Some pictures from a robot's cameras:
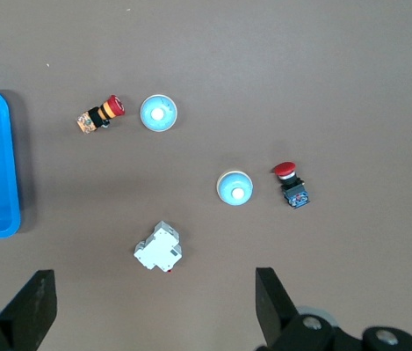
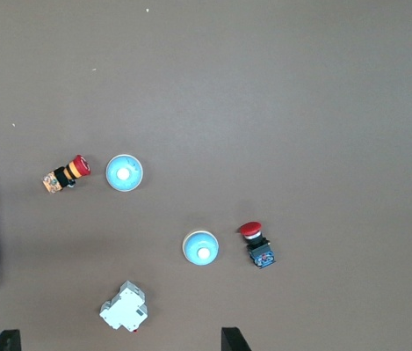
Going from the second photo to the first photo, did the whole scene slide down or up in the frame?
up

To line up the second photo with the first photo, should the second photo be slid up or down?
up

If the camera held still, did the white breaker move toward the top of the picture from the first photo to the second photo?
no

